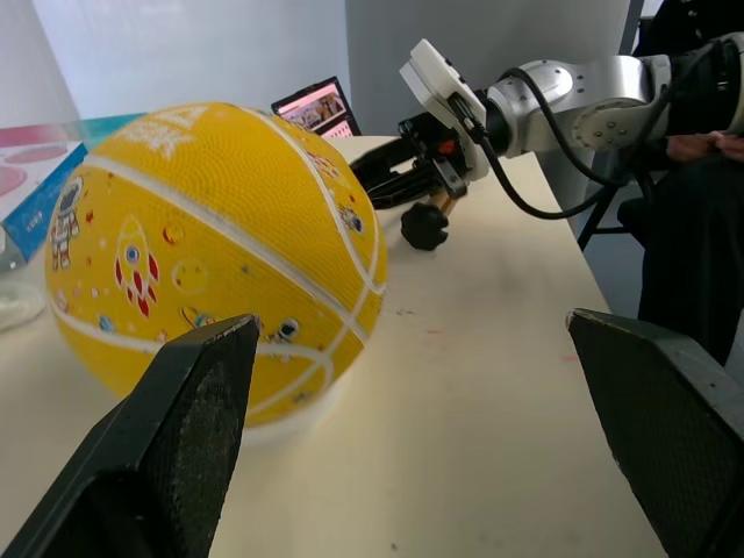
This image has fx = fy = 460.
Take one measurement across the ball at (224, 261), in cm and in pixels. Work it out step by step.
True size ~ 14.9 cm
Edges: (51, 221), (381, 298)
Size in the image = sqrt((381 - 51)**2 + (298 - 221)**2) = 339 px
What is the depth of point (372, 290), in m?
0.21
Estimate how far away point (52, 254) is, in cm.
19.4
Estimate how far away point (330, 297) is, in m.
0.19
